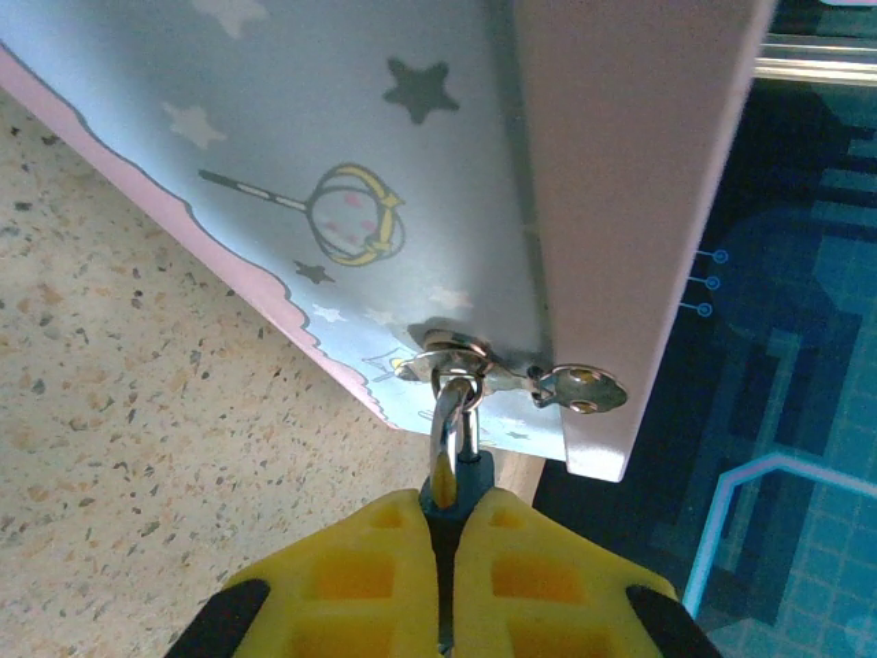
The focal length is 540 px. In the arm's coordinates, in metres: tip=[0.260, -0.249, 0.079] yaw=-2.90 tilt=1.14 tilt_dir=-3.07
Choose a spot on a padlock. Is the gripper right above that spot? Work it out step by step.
Padlock: pixel (450, 473)
Where the gripper would land: (165, 404)
Offset right in the picture ≈ -0.001 m
Offset up in the picture ≈ 0.015 m (as if seen from straight overhead; perspective puts the point's pixel below the landing spot)
Picture right, in the arm's axes = (cos(yaw), sin(yaw)) = (cos(-2.90), sin(-2.90)) = (-0.971, -0.239)
Picture up, in the arm's axes = (-sin(yaw), cos(yaw)) = (0.239, -0.971)
Move = offset right × picture right + offset up × picture up = -0.001 × (-0.971, -0.239) + 0.015 × (0.239, -0.971) = (0.005, -0.014) m
New position = tip + move = (0.260, -0.249) + (0.005, -0.014) = (0.265, -0.263) m
Distance to move = √(0.005² + (-0.014)²) = 0.015 m
Lined up (within 0.02 m)? 0.015 < 0.02, so yes
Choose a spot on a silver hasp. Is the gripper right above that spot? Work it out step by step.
Silver hasp: pixel (452, 359)
Where the gripper would land: (165, 404)
Offset right in the picture ≈ 0.019 m
Offset up in the picture ≈ 0.021 m
Picture right, in the arm's axes = (cos(yaw), sin(yaw)) = (cos(-2.90), sin(-2.90)) = (-0.971, -0.239)
Picture up, in the arm's axes = (-sin(yaw), cos(yaw)) = (0.239, -0.971)
Move = offset right × picture right + offset up × picture up = 0.019 × (-0.971, -0.239) + 0.021 × (0.239, -0.971) = (-0.013, -0.025) m
New position = tip + move = (0.260, -0.249) + (-0.013, -0.025) = (0.247, -0.274) m
Distance to move = √((-0.013)² + (-0.025)²) = 0.028 m
Lined up (within 0.02 m)? 0.028 ≥ 0.02, so no
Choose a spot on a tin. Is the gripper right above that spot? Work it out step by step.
Tin: pixel (343, 151)
Where the gripper would land: (165, 404)
Offset right in the picture ≈ -0.003 m
Offset up in the picture ≈ 0.065 m
Picture right, in the arm's axes = (cos(yaw), sin(yaw)) = (cos(-2.90), sin(-2.90)) = (-0.971, -0.239)
Picture up, in the arm's axes = (-sin(yaw), cos(yaw)) = (0.239, -0.971)
Move = offset right × picture right + offset up × picture up = -0.003 × (-0.971, -0.239) + 0.065 × (0.239, -0.971) = (0.018, -0.062) m
New position = tip + move = (0.260, -0.249) + (0.018, -0.062) = (0.278, -0.311) m
Distance to move = √(0.018² + (-0.062)²) = 0.065 m
Lined up (within 0.02 m)? 0.065 ≥ 0.02, so no
